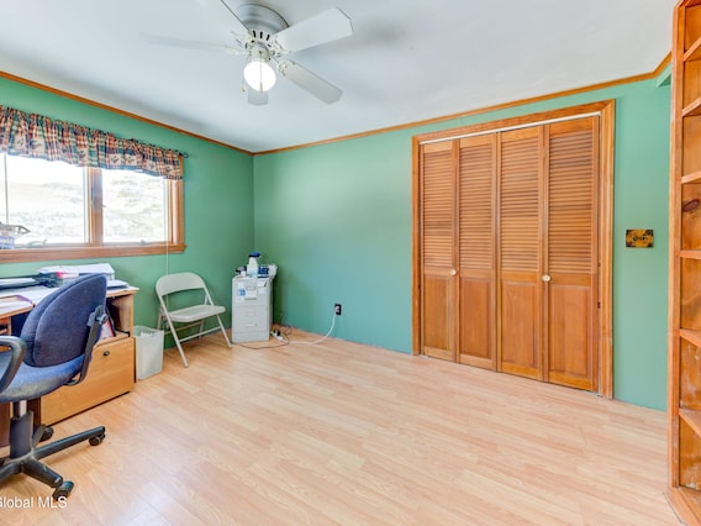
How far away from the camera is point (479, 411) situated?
2099mm

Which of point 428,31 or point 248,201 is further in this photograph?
point 248,201

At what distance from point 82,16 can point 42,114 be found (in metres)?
1.09

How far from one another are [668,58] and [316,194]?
2.83m

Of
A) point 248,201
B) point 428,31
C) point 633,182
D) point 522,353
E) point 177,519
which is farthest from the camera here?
point 248,201

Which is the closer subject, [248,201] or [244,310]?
[244,310]

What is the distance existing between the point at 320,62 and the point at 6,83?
2.12 meters

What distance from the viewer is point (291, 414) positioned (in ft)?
6.61

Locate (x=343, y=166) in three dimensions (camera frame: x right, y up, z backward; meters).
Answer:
(-0.09, 1.05, -3.34)

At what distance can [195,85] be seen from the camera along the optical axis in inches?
86.1

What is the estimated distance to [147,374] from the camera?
2.44 meters

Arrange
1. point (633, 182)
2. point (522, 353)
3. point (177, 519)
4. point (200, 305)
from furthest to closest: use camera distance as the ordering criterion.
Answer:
point (200, 305), point (522, 353), point (633, 182), point (177, 519)

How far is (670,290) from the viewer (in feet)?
4.58

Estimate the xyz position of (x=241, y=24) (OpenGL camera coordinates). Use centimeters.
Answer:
(-51, 110, -140)

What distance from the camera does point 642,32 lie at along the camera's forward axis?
1704 mm

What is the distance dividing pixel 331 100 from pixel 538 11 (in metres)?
1.11

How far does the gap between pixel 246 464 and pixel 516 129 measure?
2993 mm

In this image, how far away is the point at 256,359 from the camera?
9.36 feet

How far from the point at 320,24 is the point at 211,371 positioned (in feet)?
8.40

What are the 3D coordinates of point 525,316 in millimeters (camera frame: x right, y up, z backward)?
(1418, -441, -2584)

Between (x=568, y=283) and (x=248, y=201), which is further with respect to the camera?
(x=248, y=201)

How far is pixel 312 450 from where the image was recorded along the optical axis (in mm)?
1684

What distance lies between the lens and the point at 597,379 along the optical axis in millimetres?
2328
